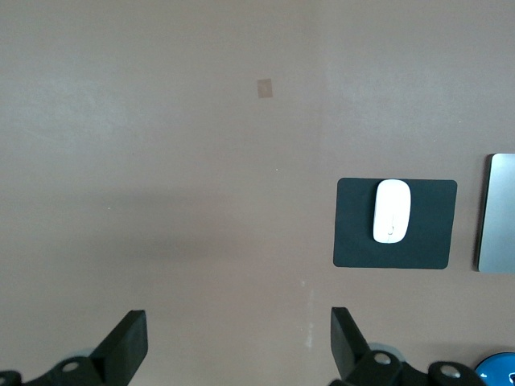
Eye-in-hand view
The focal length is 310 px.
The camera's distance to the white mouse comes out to 53 cm.
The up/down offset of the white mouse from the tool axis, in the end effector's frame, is 4 cm up.
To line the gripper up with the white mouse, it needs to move 24 cm right.
